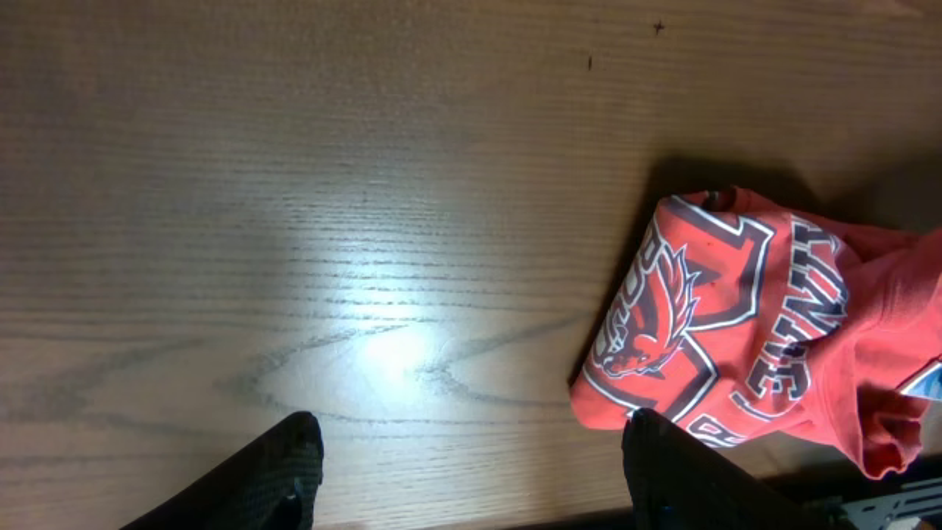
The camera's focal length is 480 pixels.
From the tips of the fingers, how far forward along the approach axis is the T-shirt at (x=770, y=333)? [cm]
14.4 cm

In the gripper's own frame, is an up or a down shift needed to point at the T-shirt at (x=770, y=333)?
down

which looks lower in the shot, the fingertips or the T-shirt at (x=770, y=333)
the fingertips

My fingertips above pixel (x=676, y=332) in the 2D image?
no

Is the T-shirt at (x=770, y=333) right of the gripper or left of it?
right

